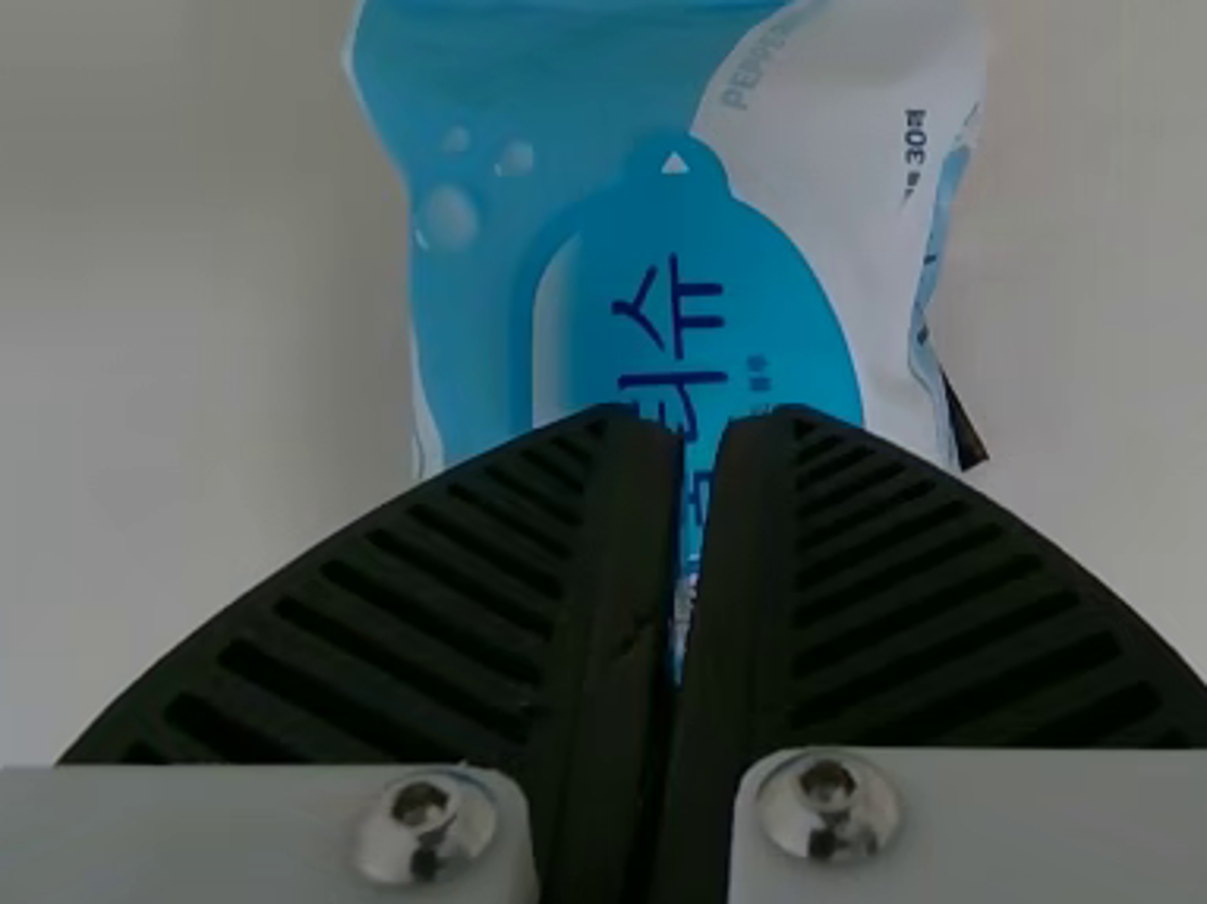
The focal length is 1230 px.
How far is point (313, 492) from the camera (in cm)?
20.8
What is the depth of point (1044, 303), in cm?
20.6
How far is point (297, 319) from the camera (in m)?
0.201
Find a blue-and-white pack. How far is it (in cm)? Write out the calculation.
Pixel: (675, 149)
Edges: (414, 233), (940, 233)
Apparent size = 940 - 414 = 526 px
Real size ≈ 6.3 cm
Distance from the camera = focal length × real size / apparent size = 1230 × 6.3 / 526 = 14.7 cm
